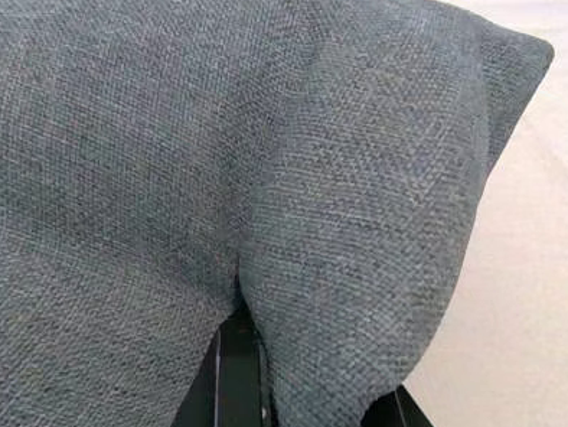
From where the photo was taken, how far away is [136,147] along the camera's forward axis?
0.10 meters

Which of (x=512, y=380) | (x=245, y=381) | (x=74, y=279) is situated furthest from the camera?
(x=512, y=380)

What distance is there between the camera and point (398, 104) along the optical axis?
0.08 meters

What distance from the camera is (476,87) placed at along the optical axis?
0.10 m

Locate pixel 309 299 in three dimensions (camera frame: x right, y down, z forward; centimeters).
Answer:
(0.3, 1.0, 7.1)

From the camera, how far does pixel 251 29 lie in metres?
0.10

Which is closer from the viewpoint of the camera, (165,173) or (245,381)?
(245,381)

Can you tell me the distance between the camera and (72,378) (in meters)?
0.09

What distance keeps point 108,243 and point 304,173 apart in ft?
0.14

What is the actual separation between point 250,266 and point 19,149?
47 mm

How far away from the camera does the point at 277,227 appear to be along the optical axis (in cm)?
8.0

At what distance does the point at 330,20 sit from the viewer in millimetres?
100

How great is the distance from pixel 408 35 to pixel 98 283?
0.212ft

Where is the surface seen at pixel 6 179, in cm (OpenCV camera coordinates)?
(-4.8, -0.6, 9.8)

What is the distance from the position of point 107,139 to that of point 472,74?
6.1 centimetres

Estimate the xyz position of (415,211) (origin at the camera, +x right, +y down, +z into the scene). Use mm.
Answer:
(16, 0, 73)

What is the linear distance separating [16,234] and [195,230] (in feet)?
0.10

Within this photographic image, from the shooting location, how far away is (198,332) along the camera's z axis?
0.328 ft

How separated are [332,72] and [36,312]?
0.06 metres

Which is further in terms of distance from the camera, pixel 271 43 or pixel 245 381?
pixel 271 43

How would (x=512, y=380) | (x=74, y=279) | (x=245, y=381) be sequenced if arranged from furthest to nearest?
(x=512, y=380) → (x=74, y=279) → (x=245, y=381)

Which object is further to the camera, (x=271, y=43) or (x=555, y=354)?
(x=555, y=354)

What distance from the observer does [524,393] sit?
0.474 feet
